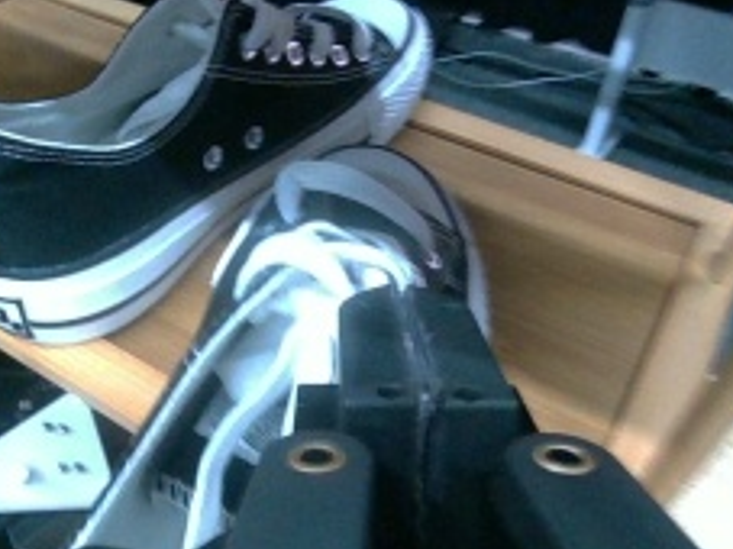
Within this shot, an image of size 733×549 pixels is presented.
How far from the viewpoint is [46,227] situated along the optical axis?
0.213 m

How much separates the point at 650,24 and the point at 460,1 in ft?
2.356

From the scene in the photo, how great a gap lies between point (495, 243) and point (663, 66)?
58.79 inches

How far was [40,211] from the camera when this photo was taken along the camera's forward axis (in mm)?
209

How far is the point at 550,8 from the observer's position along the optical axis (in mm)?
2010

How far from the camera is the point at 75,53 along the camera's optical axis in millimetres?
402

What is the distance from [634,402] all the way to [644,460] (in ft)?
0.077

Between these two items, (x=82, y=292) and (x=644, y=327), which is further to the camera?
(x=644, y=327)

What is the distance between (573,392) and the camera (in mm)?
242

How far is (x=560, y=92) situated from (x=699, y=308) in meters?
1.837

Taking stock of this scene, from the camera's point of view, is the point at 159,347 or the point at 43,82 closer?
the point at 159,347

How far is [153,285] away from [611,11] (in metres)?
1.948

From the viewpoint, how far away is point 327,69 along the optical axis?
279mm

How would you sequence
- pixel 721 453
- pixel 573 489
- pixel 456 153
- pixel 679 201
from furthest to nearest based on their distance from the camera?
pixel 721 453, pixel 456 153, pixel 679 201, pixel 573 489

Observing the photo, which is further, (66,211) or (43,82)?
(43,82)

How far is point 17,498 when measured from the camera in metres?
0.234

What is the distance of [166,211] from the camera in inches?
9.50

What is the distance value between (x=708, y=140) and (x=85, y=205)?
1.864 m

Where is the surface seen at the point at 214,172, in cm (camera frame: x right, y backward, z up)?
(-5.5, -25.2, 3.6)

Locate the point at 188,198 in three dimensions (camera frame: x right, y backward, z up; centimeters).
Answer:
(-6.3, -24.7, 2.7)

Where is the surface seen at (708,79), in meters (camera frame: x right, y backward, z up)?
(0.739, -1.585, 0.421)

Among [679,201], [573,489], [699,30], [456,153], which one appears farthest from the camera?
[699,30]

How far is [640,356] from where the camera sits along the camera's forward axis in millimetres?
255
